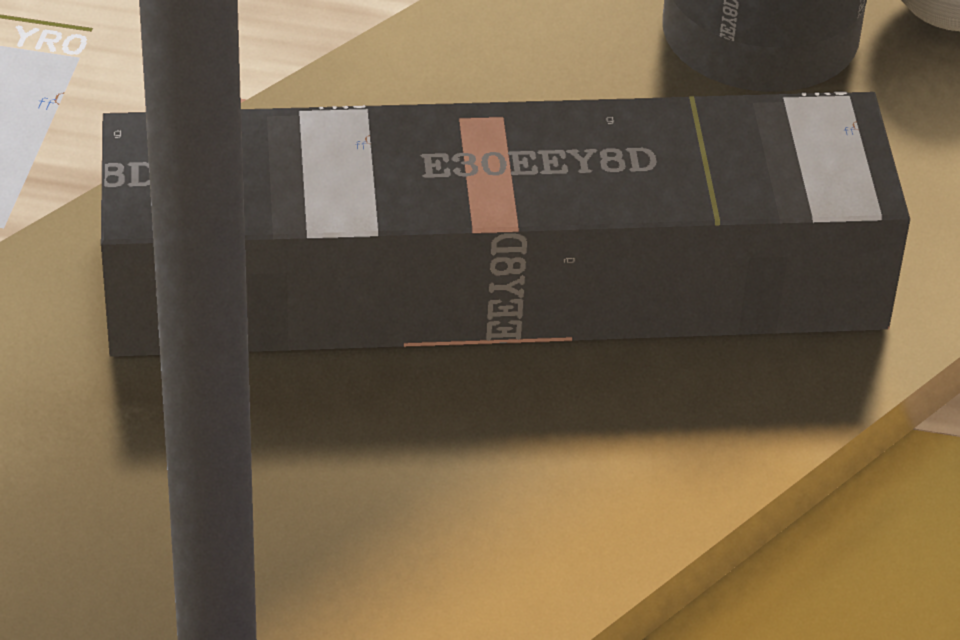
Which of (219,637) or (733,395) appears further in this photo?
(733,395)

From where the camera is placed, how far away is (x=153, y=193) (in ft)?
1.401

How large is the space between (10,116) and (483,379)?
0.165 metres

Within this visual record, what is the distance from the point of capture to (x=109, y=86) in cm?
76.8

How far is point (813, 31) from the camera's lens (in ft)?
2.430

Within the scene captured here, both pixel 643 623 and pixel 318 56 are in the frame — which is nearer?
pixel 643 623

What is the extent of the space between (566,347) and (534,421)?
2.6cm

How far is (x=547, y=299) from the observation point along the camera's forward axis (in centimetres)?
67.3

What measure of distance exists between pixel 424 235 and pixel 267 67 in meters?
0.137

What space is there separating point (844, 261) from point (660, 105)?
0.193ft

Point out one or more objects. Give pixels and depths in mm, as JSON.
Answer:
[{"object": "box", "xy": [537, 221], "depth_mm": 658}]

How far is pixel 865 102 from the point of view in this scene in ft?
2.272

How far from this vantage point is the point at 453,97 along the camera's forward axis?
0.746m

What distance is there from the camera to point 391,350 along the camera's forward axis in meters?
0.680

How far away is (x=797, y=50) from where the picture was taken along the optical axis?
744 mm

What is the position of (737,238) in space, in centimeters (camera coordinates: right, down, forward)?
(6.0, -1.9, 66.4)

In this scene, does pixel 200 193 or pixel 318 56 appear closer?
pixel 200 193

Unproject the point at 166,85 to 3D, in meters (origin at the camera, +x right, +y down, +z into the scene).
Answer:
(-0.045, -0.033, 0.408)
